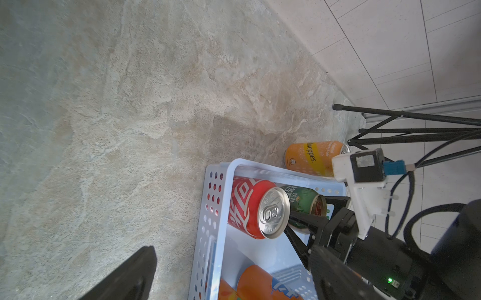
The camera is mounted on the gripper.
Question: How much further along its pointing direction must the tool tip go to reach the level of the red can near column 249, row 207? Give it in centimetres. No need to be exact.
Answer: 7

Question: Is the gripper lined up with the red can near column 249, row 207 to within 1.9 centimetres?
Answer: Nope

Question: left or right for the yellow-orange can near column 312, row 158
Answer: right

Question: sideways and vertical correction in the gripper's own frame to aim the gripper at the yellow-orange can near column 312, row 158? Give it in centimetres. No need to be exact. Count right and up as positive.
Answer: 15, -6

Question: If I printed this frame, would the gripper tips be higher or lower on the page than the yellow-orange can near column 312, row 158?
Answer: Lower

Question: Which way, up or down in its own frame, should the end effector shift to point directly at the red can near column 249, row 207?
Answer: down

